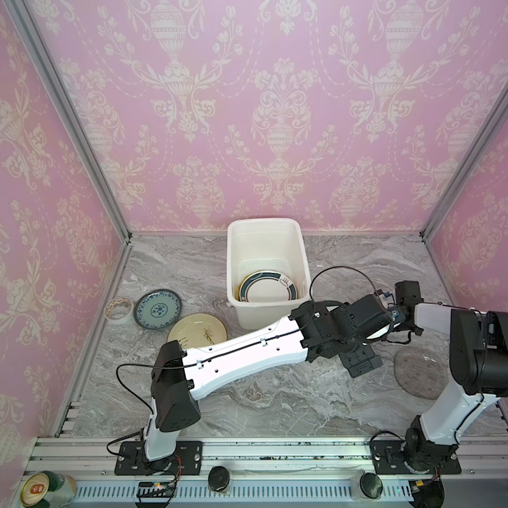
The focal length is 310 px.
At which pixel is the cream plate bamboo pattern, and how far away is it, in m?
(197, 330), 0.962 m
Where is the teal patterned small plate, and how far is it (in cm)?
(158, 308), 101.8 cm
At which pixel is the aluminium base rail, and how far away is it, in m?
(241, 470), 0.739 m
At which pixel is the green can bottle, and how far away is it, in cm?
(46, 488), 62.5 cm
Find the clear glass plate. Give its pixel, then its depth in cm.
(421, 372), 89.0 cm
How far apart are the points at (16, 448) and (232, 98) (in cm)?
101.9
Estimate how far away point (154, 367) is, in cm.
50.0
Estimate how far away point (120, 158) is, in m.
1.016
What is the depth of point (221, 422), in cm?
81.2
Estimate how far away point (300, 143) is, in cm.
97.8
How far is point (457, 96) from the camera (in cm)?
86.8
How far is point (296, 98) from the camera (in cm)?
87.4
